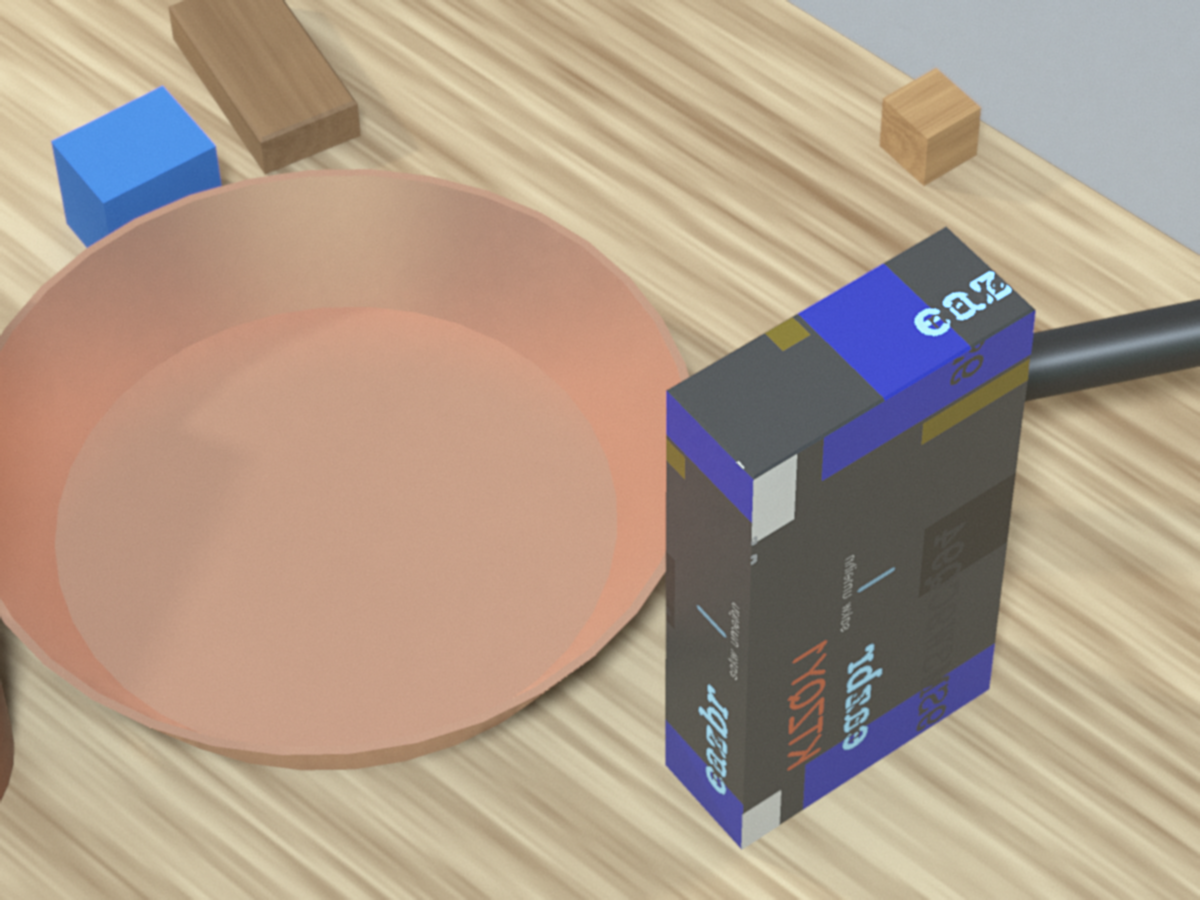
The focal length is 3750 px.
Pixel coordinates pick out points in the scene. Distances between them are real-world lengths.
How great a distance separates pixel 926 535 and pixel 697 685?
84 mm

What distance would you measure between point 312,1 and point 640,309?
0.749 ft

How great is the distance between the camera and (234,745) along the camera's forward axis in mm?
1135

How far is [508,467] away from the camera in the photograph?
125.2 cm

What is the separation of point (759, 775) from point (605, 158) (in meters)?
0.29

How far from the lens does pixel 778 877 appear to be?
1.16 m

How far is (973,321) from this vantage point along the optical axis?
3.436ft

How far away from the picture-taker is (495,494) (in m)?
1.25

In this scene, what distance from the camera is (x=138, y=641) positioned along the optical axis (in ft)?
3.97

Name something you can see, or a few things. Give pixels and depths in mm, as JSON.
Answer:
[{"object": "pan", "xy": [357, 461], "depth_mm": 1254}]

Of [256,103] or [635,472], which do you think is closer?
[635,472]

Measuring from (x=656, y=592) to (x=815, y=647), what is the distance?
13.0 cm

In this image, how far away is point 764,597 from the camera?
1062mm

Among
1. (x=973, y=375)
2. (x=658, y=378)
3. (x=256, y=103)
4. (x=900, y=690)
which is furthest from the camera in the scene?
(x=256, y=103)

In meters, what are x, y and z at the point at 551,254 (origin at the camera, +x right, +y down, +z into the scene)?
(-0.016, -0.066, 1.266)

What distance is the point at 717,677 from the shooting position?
43.61 inches

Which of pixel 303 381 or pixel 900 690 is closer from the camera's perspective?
pixel 900 690

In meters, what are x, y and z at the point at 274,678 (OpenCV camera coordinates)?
(-0.104, 0.073, 1.200)
